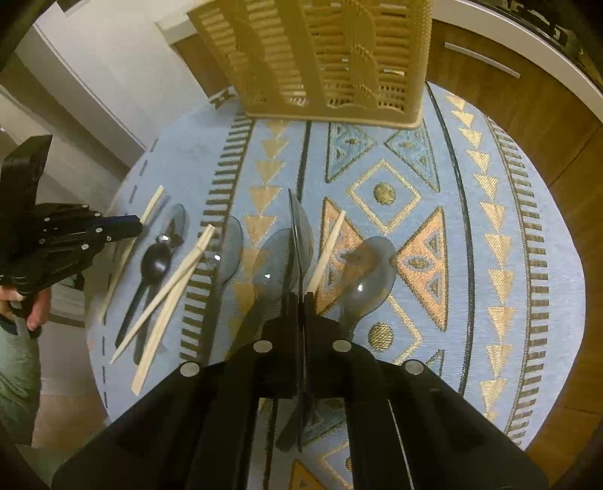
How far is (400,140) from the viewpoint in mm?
176

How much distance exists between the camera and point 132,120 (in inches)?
15.49

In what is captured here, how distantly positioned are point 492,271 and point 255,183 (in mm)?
208

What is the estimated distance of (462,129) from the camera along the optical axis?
16.4 cm

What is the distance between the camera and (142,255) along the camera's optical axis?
211 mm

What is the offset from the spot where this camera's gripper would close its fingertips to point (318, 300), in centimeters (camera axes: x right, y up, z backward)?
(1.1, -0.1, -2.6)

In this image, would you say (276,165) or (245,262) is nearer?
(245,262)

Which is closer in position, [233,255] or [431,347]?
[431,347]

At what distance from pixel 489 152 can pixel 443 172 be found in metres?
0.067

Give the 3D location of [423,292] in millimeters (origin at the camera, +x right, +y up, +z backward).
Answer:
(83, -32, -139)

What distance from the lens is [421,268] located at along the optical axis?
143mm

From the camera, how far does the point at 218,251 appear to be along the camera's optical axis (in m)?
0.186

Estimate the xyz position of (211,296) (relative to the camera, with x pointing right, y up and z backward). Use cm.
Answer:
(-7.1, -4.1, -17.5)

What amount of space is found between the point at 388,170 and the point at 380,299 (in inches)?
3.96

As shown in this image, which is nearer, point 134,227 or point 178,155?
point 134,227

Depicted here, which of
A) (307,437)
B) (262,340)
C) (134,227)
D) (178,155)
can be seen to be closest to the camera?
(262,340)

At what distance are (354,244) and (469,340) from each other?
11.2 cm

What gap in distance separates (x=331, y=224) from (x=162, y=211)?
184 millimetres

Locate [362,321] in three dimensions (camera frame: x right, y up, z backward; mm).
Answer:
(41, -50, -144)

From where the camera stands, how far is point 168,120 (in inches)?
19.48

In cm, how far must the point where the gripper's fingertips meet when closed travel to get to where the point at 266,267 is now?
5.3

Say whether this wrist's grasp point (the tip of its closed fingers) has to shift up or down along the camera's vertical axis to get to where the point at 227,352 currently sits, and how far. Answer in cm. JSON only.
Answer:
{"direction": "down", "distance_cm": 4.5}

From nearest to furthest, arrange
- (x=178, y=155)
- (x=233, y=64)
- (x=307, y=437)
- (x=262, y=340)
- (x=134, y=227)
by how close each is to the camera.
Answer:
1. (x=262, y=340)
2. (x=307, y=437)
3. (x=233, y=64)
4. (x=134, y=227)
5. (x=178, y=155)

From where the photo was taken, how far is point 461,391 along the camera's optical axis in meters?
0.109

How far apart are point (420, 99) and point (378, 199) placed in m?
0.097

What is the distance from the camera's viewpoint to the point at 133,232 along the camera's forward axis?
0.600ft

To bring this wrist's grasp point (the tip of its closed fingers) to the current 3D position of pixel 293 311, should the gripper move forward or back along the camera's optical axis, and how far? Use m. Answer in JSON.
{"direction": "back", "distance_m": 0.023}
